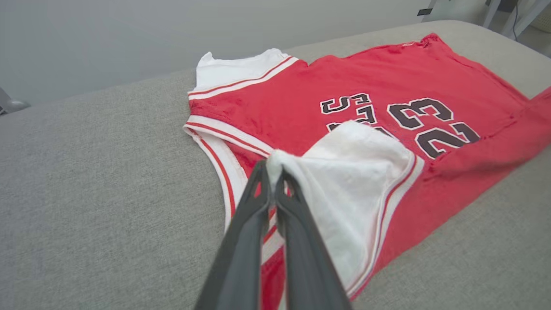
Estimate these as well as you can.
<question>Estimate the distance between the camera and pixel (x=11, y=185). Answer in millimetres. Number only.</question>
<answer>201</answer>
<question>200mm: is the T-shirt at (x=364, y=77) farther than that from the camera? True or false?</question>
<answer>True.</answer>
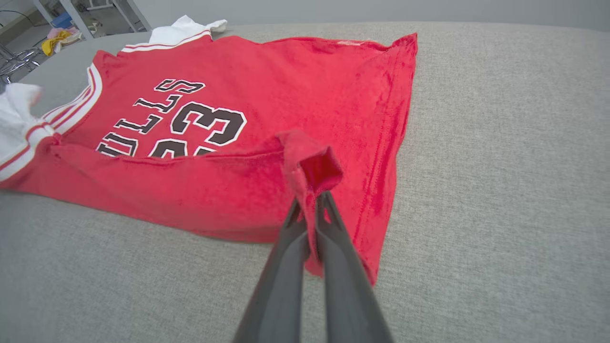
<question>Estimate the distance between the camera and pixel (x=492, y=172). Answer in millimetres. Number only.</question>
<answer>165</answer>
<question>400mm: is the T-shirt at (x=296, y=86) farther than that from the camera? True or false?</question>
<answer>False.</answer>
